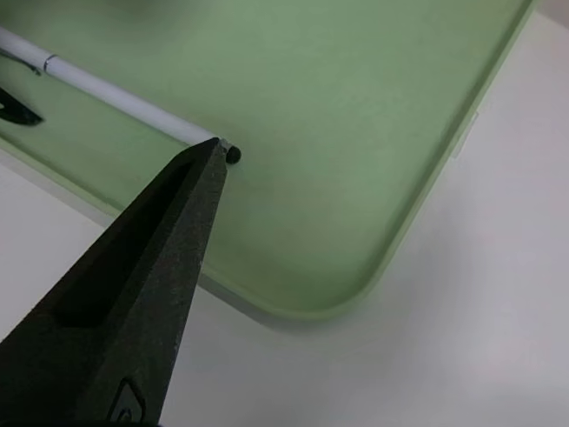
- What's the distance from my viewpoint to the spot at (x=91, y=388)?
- about 72 millimeters
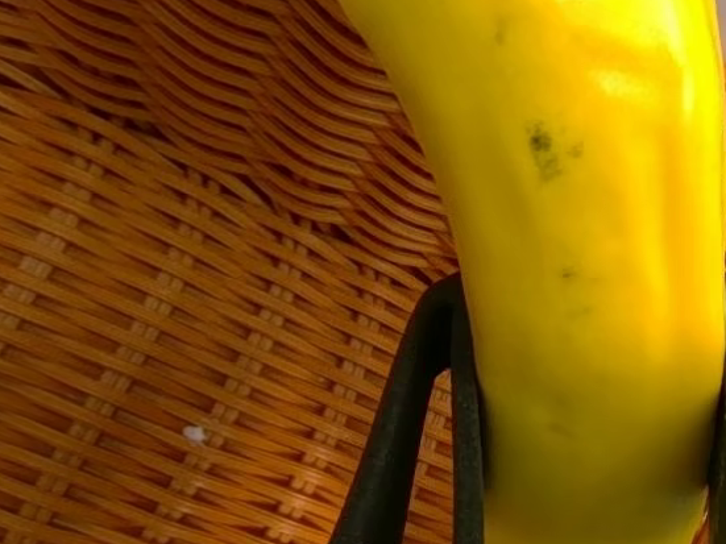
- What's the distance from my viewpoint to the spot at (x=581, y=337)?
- about 88 millimeters
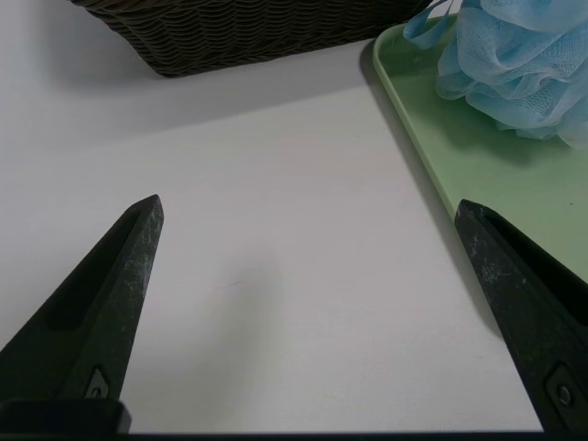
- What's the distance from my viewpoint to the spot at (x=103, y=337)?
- about 77 millimeters
